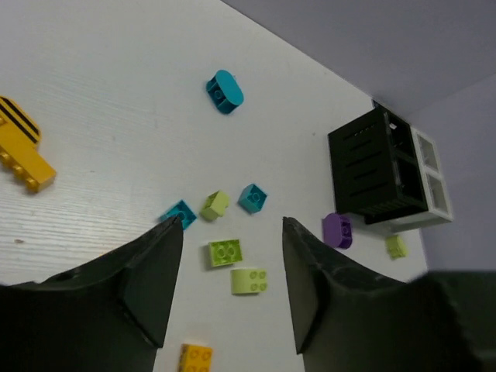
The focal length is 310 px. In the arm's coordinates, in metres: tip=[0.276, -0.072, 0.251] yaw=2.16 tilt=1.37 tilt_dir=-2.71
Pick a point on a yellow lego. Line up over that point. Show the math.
Yellow lego: at (19, 132)
Spot straight below the gripper: (106, 279)
Gap right in the picture ≈ -0.113 m
Gap up in the picture ≈ 0.127 m
Picture right, in the arm's axes = (cos(yaw), sin(yaw)) = (cos(2.16), sin(2.16)) = (-0.556, 0.831)
Picture up, in the arm's axes = (-sin(yaw), cos(yaw)) = (-0.831, -0.556)
Move = gap right × picture right + gap up × picture up = -0.113 × (-0.556, 0.831) + 0.127 × (-0.831, -0.556) = (-0.043, -0.165) m
New position = tip + move = (0.276, -0.072) + (-0.043, -0.165) = (0.233, -0.237) m
Length of the move = √((-0.043)² + (-0.165)²) = 0.171 m
Lined up already (within 0.02 m)? 0.171 ≥ 0.02, so no
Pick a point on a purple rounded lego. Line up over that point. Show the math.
Purple rounded lego: at (336, 225)
Spot straight below the gripper: (106, 279)
Gap right in the picture ≈ 0.358 m
Gap up in the picture ≈ 0.120 m
Picture right, in the arm's axes = (cos(yaw), sin(yaw)) = (cos(2.16), sin(2.16)) = (-0.556, 0.831)
Picture up, in the arm's axes = (-sin(yaw), cos(yaw)) = (-0.831, -0.556)
Move = gap right × picture right + gap up × picture up = 0.358 × (-0.556, 0.831) + 0.120 × (-0.831, -0.556) = (-0.299, 0.231) m
New position = tip + move = (0.276, -0.072) + (-0.299, 0.231) = (-0.023, 0.159) m
Length of the move = √((-0.299)² + 0.231²) = 0.378 m
Lined up already (within 0.02 m)? 0.378 ≥ 0.02, so no
